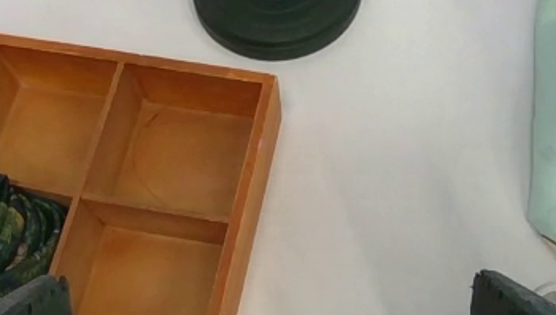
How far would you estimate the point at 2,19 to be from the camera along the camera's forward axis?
471mm

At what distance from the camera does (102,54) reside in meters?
0.393

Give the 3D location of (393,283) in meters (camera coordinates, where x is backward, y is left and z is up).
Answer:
(-0.375, -0.063, -0.070)

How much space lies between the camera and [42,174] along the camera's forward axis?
414 millimetres

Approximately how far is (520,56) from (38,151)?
0.303 metres

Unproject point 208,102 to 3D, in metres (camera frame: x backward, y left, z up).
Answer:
(-0.413, 0.041, 0.032)

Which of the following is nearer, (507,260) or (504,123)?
(507,260)

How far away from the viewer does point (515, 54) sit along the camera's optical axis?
43.2 centimetres

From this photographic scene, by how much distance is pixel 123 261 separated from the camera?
0.387 metres

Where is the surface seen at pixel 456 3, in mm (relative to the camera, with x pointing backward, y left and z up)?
(-452, -116, 99)

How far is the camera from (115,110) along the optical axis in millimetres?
386

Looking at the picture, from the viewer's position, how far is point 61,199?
0.363m

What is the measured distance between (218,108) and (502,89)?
174mm

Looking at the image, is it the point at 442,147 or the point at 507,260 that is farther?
the point at 442,147

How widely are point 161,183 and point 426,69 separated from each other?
178 millimetres

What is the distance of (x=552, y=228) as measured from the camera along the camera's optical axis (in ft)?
1.219

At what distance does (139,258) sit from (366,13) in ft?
0.701

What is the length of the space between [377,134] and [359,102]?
0.024 m

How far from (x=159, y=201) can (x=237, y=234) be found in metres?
0.077

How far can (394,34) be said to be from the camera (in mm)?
445
